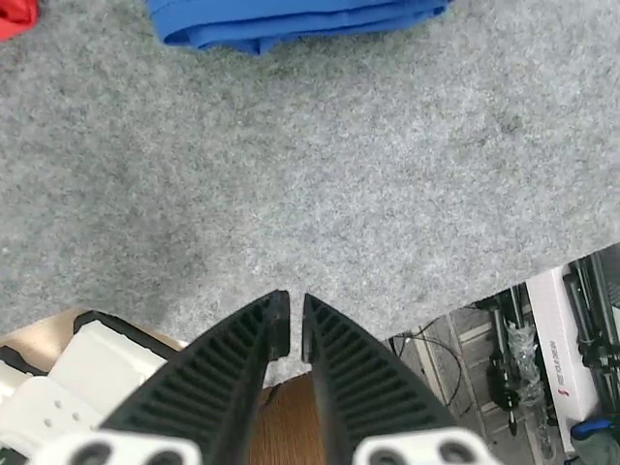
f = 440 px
| measured distance the spot at <521, 47> to the spot at <15, 288> (meters) | 0.302 |
| measured depth of the spot at <15, 288> (meters) | 0.232 |
| distance from camera to the spot at <191, 423> (meters) | 0.082 |
| the spot at <521, 47> camera range (meters) | 0.243 |
| proximity winner the spot at <427, 332> vs the spot at <197, 286> | spot at <197, 286> |
| measured depth of the spot at <511, 420> (meters) | 1.154 |
